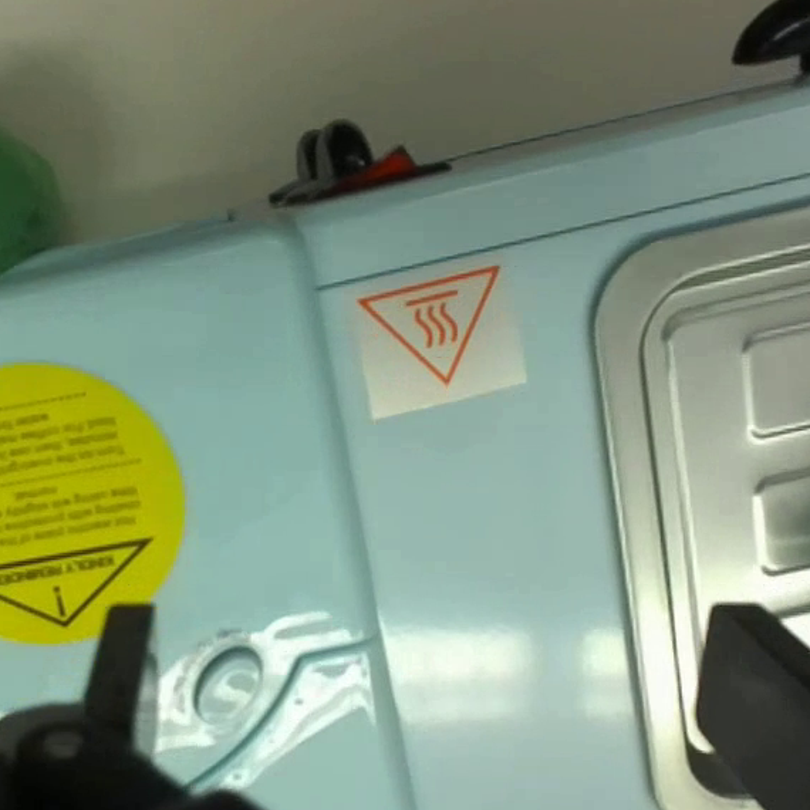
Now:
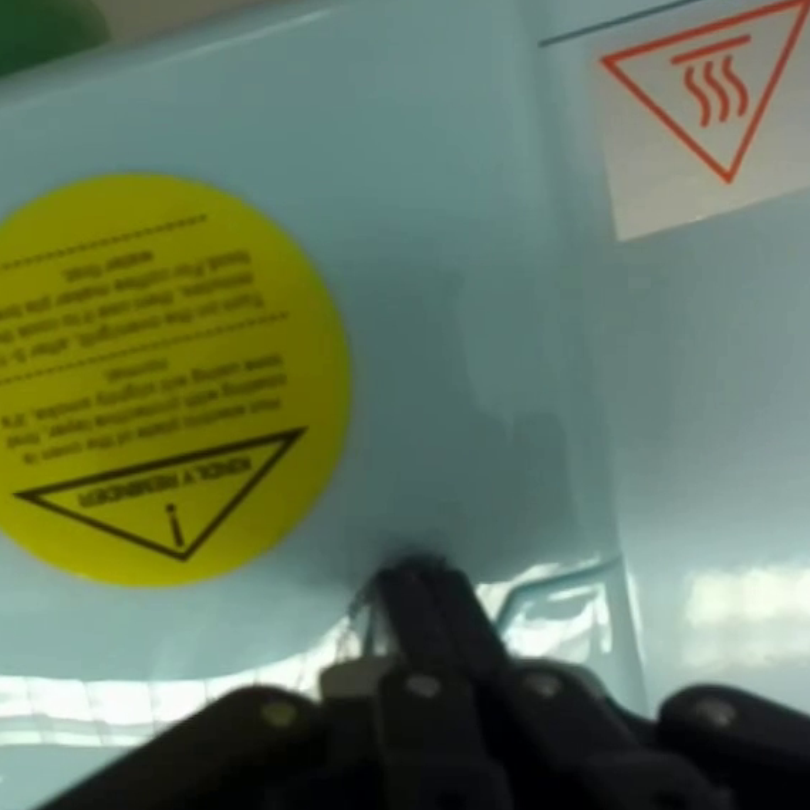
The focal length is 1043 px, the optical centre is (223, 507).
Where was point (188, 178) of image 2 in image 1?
[73, 368]
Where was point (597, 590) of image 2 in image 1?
[361, 658]
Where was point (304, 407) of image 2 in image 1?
[152, 523]
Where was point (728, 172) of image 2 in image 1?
[446, 377]
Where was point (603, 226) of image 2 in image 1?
[362, 409]
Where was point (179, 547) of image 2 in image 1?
[62, 617]
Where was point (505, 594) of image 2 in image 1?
[293, 659]
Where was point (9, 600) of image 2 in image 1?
out of view
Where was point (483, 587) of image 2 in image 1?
[278, 654]
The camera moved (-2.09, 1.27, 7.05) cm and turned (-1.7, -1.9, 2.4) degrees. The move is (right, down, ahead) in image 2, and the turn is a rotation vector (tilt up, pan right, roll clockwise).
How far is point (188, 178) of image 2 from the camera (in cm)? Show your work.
In image 1: (73, 368)
Lens distortion: small
Corrected for the turn = (73, 368) rotated by (1.7, 1.9, -2.4) degrees = (101, 343)
Shift in y = 343 - 178 = 165 px
Pixels from centre = 343 - 507 = -164 px
Depth = (focal length * move down - pixels from centre * move ahead) / shift = (1043 * 1.27 - (-164) * 7.05) / 165 = (1324.61 - (-1156.2)) / 165 = 2480.81 / 165 = 15.0 cm
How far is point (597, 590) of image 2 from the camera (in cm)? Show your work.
In image 1: (361, 658)
Lens distortion: small
Corrected for the turn = (361, 658) rotated by (1.7, 1.9, -2.4) degrees = (401, 621)
Shift in x = 401 - 597 = -196 px
Pixels from centre = 401 - 223 = 178 px
Depth = (focal length * move right - pixels from centre * move ahead) / shift = (1043 * (-2.09) - 178 * 7.05) / (-196) = (-2179.87 - 1254.9) / (-196) = -3434.77 / (-196) = 17.5 cm
